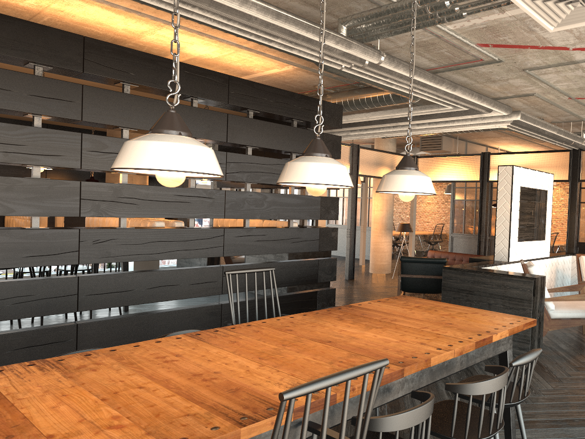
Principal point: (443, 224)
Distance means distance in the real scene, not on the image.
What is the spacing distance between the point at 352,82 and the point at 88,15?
277 cm

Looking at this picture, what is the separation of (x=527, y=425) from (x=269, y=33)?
11.0ft

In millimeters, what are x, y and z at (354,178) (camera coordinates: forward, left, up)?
(9678, 1810, 941)

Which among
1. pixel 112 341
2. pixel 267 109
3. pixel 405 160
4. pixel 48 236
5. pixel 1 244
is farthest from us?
pixel 267 109

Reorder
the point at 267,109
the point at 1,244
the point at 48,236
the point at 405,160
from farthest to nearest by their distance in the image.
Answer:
the point at 267,109 > the point at 48,236 > the point at 1,244 > the point at 405,160

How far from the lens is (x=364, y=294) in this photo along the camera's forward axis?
8110 mm

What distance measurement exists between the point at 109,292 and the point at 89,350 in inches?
83.3

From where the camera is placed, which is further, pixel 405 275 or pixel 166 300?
pixel 405 275

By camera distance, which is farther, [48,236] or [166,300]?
[166,300]

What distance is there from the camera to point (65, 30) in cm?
470

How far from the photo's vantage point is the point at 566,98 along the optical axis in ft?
21.6

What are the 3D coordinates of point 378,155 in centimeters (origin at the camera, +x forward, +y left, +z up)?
(1021, 140, 147)

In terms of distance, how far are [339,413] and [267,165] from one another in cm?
396

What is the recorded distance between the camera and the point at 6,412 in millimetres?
1453

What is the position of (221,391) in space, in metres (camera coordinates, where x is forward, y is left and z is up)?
(1.69, 0.78, -0.59)

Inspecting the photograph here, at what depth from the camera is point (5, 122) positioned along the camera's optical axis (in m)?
7.76

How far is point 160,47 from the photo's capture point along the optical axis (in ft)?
16.8

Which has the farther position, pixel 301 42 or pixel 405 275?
pixel 405 275

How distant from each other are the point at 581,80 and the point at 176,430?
216 inches

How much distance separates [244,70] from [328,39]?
2.84 m

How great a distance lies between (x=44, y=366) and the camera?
1.85 meters

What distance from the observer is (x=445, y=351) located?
7.49ft

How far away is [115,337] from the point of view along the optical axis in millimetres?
4089
